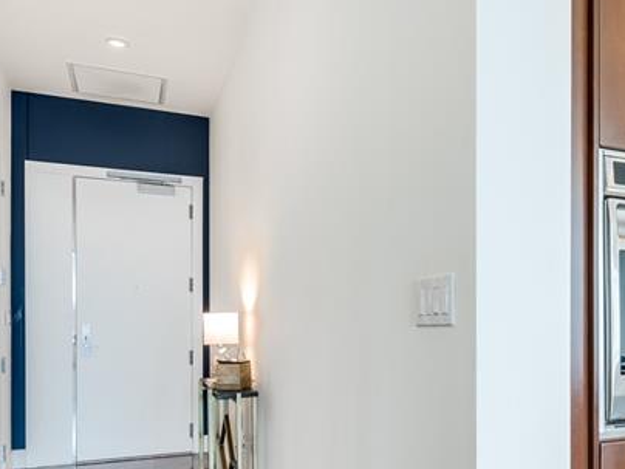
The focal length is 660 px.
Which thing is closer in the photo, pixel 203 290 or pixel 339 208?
pixel 339 208

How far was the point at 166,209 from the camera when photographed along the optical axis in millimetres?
5927

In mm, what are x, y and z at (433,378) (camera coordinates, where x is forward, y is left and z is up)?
(1506, -289, -340)

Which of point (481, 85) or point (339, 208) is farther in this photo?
point (339, 208)

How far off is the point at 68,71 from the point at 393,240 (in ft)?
13.2

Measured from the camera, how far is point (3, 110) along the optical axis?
211 inches

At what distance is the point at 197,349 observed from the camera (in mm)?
5799

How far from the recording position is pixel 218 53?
4.66m

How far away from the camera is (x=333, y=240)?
2.36 meters

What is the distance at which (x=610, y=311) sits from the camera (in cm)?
141

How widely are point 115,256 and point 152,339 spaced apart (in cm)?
73

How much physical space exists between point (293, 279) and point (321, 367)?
573 millimetres

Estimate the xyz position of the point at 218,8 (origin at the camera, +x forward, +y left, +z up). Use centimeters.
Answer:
(403, 45, 120)

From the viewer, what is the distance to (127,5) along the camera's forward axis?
4.11m

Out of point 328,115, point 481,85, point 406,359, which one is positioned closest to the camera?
point 481,85

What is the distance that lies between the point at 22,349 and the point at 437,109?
4.78 m

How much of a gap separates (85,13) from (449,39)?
3.21 meters

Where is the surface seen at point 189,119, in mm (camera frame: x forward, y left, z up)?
(6088, 953, 909)

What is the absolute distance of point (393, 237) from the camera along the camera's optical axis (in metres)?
1.81

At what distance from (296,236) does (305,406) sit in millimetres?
724

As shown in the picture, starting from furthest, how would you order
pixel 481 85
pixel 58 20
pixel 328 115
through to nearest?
pixel 58 20, pixel 328 115, pixel 481 85

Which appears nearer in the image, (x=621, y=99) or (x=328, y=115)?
(x=621, y=99)

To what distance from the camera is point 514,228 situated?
1374 mm
